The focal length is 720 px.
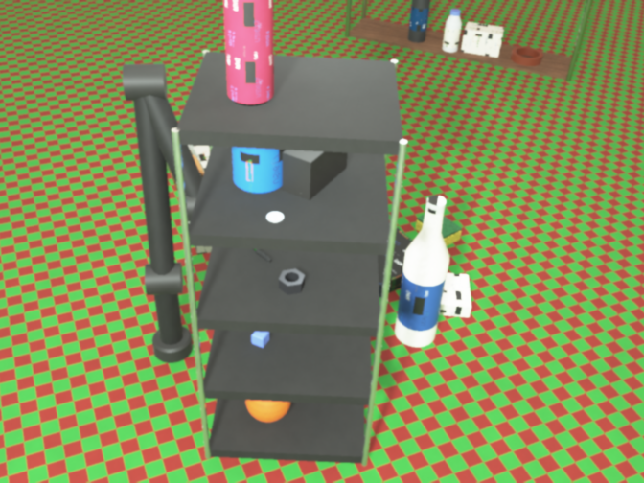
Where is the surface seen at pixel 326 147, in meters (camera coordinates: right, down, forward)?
(0.005, -0.102, 0.779)

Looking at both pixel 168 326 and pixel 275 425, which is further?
pixel 168 326

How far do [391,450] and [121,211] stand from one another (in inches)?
32.94

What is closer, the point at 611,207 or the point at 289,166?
the point at 289,166

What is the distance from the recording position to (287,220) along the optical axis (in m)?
0.887

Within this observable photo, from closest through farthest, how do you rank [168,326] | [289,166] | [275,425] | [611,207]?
1. [289,166]
2. [275,425]
3. [168,326]
4. [611,207]

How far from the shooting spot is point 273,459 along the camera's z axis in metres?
1.127

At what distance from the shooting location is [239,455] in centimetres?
112.4

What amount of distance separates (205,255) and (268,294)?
0.555 meters

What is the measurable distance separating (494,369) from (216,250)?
0.563 metres

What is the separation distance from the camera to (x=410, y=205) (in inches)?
66.31

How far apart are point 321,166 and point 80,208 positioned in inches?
35.12

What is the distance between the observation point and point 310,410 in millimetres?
1183

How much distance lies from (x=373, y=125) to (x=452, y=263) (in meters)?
0.778

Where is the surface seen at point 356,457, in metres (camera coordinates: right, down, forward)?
(0.054, 0.334, 1.118)

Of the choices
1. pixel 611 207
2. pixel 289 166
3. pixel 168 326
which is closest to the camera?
pixel 289 166

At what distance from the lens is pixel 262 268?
40.52 inches

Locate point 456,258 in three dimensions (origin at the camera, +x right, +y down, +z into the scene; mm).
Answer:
(287, 36, 1537)

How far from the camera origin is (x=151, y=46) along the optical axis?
233.1 centimetres

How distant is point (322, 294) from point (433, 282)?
1.009 feet

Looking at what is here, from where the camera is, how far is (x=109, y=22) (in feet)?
8.109

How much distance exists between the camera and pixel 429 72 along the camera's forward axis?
2.261 meters

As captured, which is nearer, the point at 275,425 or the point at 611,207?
the point at 275,425
